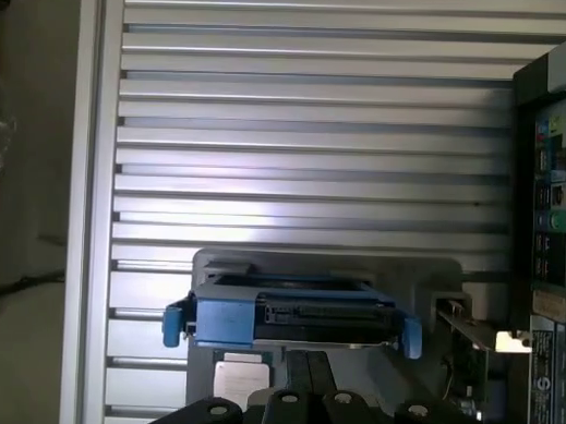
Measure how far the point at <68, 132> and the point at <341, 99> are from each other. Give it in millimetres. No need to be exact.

about 1071 millimetres

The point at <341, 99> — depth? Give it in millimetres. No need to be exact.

about 353 millimetres

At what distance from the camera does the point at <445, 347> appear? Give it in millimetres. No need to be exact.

about 316 millimetres

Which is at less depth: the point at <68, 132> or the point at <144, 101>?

the point at <144, 101>

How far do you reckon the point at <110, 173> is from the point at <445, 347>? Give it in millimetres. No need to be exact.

about 295 millimetres

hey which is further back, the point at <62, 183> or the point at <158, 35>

the point at <62, 183>

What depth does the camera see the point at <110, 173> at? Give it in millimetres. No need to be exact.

about 354 millimetres

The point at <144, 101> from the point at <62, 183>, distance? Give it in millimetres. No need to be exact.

about 972 millimetres

